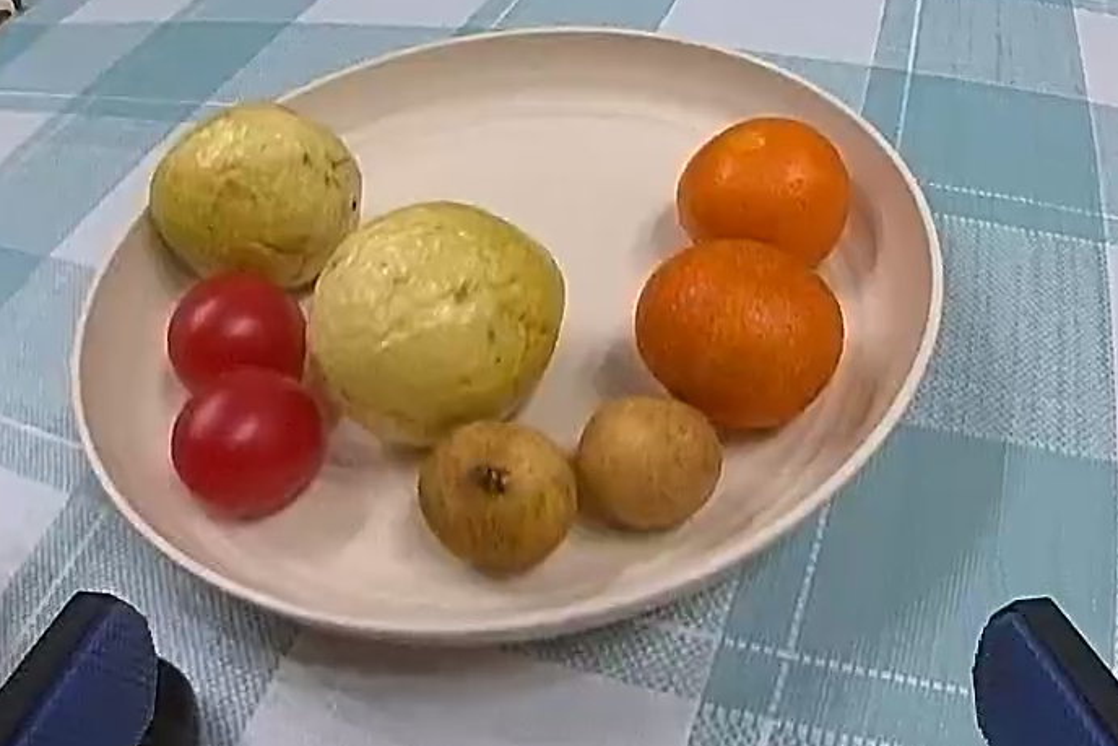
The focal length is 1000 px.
Horizontally in the photo, is the path from the tangerine located at column 740, row 329 to the plate located at column 559, row 130 to the right or to the left? Answer in JSON.
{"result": "left"}
So to get the tangerine located at column 740, row 329 to the plate located at column 559, row 130, are we moving it closer to the camera or farther from the camera? Answer in JSON.
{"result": "farther"}
Looking at the gripper camera image, is the small brown fruit located at column 649, row 460 wider than 10 millimeters? Answer in JSON.
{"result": true}
Toward the tangerine located at column 740, row 329, does the plate located at column 559, row 130 need to move up or down in the image? Answer in JSON.
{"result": "down"}
In the camera's frame, what displacement brings the small brown fruit located at column 649, row 460 to where the tangerine located at column 740, row 329 is? Give left/right, up/down and forward/back. Use mm. Count right and up and forward as positive. Answer in JSON.
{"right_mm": 20, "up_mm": 25, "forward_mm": 12}
